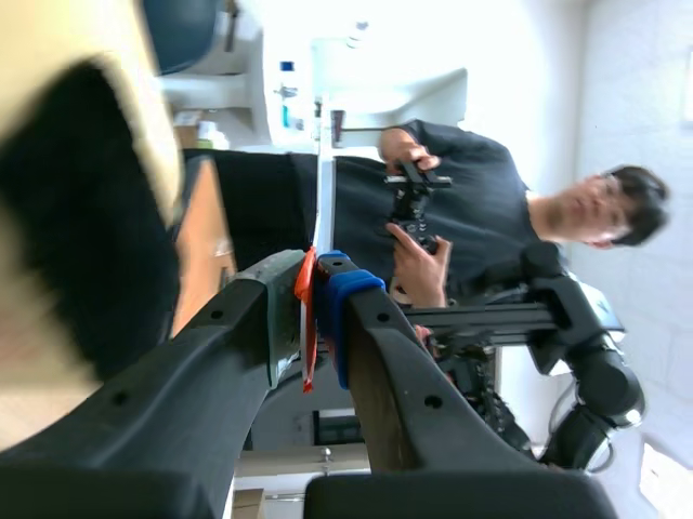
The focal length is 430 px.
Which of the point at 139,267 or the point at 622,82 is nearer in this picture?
the point at 139,267

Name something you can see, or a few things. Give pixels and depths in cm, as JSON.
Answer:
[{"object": "thin orange-red strip", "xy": [309, 313], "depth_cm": 11.0}, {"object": "black fur", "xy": [82, 216], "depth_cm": 12.0}, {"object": "person", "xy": [454, 205], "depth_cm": 98.3}]

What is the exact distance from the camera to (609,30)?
230.2cm

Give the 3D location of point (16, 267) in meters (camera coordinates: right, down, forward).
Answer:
(-0.085, 0.003, 0.106)

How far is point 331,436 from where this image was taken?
4.12 m

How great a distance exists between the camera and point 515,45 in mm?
2474

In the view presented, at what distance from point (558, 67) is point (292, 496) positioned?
3.10 meters

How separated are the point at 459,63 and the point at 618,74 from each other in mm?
866

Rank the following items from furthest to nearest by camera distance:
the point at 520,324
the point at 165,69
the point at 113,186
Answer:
the point at 520,324 → the point at 165,69 → the point at 113,186

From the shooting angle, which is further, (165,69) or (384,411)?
(165,69)

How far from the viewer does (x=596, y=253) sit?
2.51 metres

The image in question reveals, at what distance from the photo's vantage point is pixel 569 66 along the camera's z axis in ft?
8.20

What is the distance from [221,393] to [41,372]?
10.3 cm

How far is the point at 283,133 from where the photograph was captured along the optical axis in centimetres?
244.5

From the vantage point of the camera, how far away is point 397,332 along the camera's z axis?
8.2 cm

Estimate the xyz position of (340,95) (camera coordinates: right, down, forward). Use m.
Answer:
(-0.092, -1.173, 3.075)

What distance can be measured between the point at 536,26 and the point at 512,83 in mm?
346

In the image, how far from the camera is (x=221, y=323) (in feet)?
0.28
